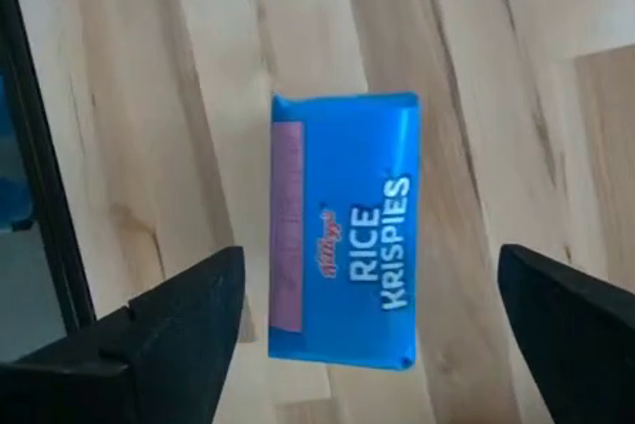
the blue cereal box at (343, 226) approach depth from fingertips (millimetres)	9
